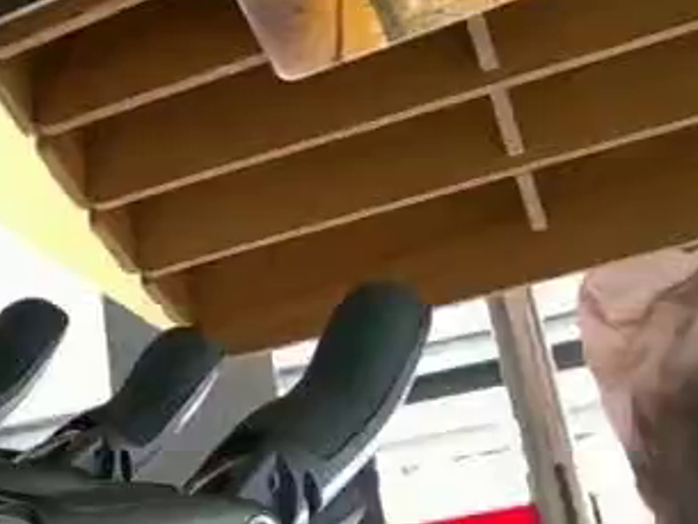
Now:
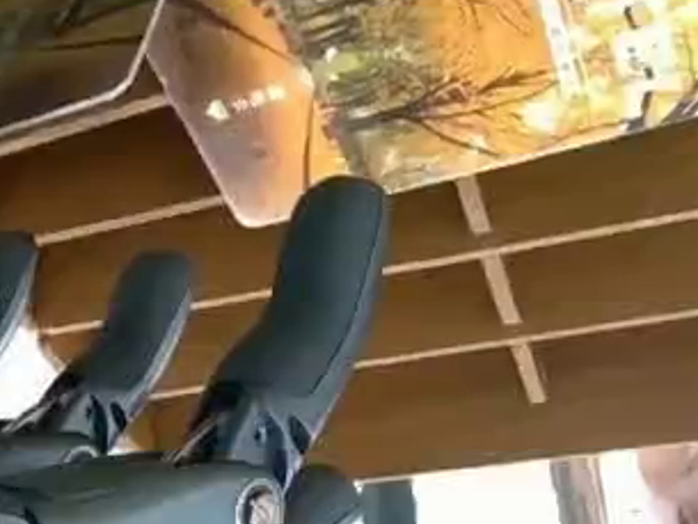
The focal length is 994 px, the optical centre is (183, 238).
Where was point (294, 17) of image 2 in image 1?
out of view
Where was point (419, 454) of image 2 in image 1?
[439, 290]
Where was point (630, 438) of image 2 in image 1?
[621, 252]
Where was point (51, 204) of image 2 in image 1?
[105, 73]
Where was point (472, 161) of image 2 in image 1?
out of view
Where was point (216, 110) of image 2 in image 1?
out of view
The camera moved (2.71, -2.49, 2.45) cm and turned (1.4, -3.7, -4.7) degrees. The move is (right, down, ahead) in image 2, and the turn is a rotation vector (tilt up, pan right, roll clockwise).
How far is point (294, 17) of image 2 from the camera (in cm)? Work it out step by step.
In image 1: out of view, so can't triangulate
Estimated depth ≈ 16.4 cm
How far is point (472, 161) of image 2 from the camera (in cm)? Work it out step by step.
In image 1: out of view, so can't triangulate
Estimated depth ≈ 17.6 cm
